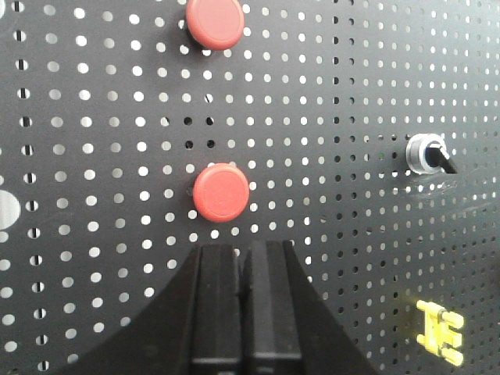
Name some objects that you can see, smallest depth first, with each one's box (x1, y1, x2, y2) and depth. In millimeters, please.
- red round disc: [187, 0, 245, 50], 244 mm
- red round disc: [193, 163, 249, 223], 254 mm
- black pegboard: [0, 0, 500, 375], 330 mm
- yellow plastic clip: [416, 301, 464, 366], 338 mm
- white and black knob: [406, 134, 457, 174], 338 mm

